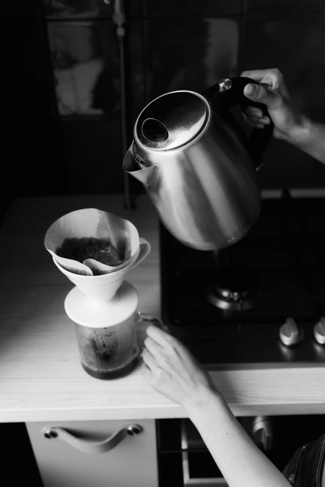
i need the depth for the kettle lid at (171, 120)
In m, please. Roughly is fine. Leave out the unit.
0.96
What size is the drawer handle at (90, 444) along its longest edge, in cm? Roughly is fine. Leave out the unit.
14
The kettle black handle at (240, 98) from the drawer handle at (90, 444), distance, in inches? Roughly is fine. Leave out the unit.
22
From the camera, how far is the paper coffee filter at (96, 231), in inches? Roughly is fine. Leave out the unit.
43
